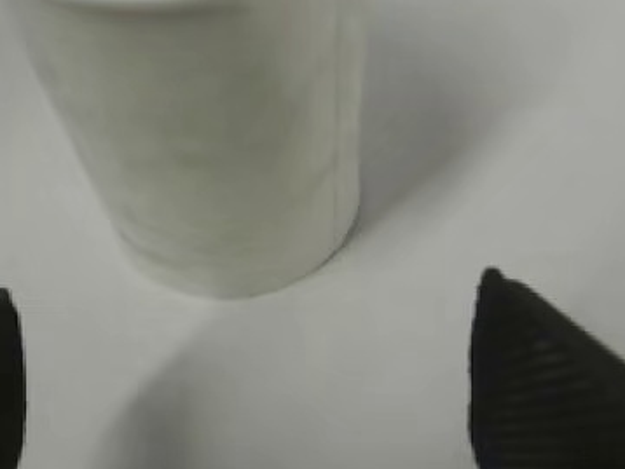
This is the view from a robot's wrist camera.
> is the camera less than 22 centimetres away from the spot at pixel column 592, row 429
Yes.
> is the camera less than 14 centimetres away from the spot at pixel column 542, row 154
No.
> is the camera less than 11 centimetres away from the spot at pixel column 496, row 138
No.
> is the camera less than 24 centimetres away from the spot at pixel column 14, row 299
Yes.
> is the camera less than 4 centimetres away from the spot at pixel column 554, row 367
No.
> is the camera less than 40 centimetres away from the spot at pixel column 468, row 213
Yes.
